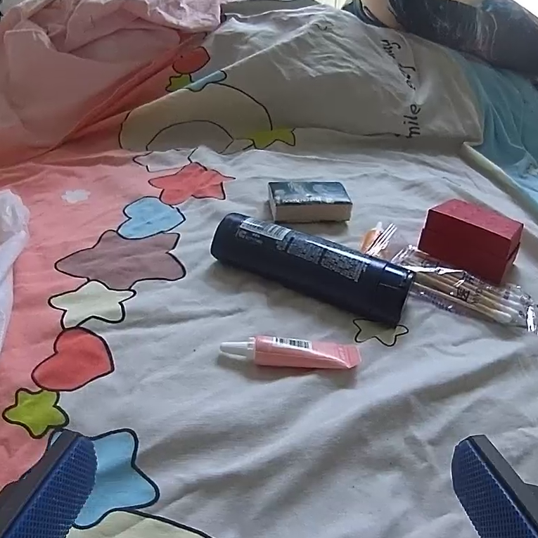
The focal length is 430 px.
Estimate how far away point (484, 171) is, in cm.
47.0
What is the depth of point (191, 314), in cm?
26.2
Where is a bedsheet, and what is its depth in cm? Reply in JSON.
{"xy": [290, 465], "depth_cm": 18.9}
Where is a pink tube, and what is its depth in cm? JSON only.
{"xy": [297, 352], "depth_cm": 22.9}
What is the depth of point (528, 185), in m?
0.460
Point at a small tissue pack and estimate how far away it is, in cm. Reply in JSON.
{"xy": [309, 201], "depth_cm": 33.5}
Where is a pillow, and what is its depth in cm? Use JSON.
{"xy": [465, 14], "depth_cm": 49.2}
